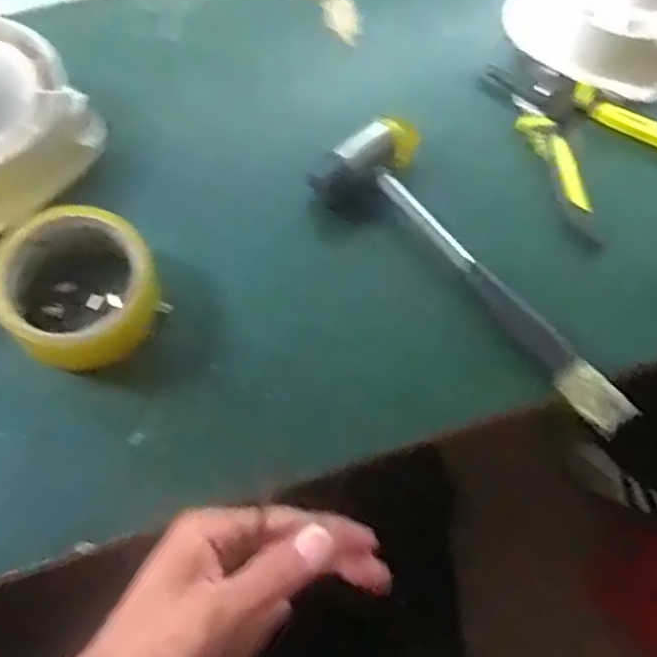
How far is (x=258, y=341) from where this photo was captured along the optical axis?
1.638ft

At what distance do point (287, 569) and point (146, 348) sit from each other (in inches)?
8.14

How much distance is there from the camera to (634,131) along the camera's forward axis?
552mm

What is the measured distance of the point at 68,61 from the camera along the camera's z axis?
1.914 ft

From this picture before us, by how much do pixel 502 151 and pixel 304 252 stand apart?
0.538ft

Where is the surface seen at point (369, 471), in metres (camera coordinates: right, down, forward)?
(0.025, 0.087, 0.468)

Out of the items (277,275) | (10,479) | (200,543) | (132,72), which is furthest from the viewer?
(132,72)

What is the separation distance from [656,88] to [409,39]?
18.8 centimetres

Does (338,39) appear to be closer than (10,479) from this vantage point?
No

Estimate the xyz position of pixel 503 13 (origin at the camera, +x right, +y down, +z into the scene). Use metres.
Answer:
(0.135, -0.243, 0.595)

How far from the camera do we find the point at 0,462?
1.526ft

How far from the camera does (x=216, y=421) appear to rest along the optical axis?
0.492 metres

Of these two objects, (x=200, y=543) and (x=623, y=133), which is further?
(x=623, y=133)

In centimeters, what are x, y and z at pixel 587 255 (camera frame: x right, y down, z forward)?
(17.5, -4.9, 51.9)

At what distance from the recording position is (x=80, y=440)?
0.472 m

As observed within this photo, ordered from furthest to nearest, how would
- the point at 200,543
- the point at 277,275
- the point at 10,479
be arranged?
the point at 277,275
the point at 10,479
the point at 200,543

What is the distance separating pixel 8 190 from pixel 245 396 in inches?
8.35

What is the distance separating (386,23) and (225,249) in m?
0.232

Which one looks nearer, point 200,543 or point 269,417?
point 200,543

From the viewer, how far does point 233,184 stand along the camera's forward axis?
54.2 cm

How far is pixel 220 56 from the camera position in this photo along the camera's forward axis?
0.583m

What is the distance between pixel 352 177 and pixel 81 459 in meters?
0.251

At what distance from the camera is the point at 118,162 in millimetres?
556
